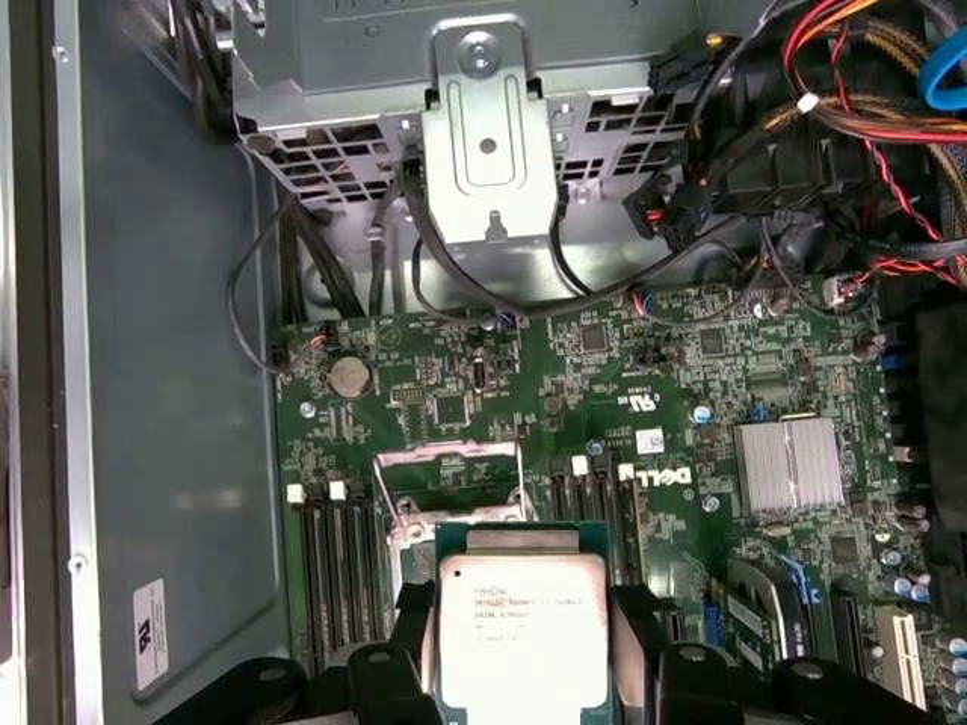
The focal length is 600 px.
<question>How wide is the silver heatsink at (x=790, y=472), for grasping purposes?</question>
<answer>4.6 centimetres.</answer>
<question>Depth to the silver heatsink at (x=790, y=472), please.</question>
<answer>28.1 centimetres.</answer>
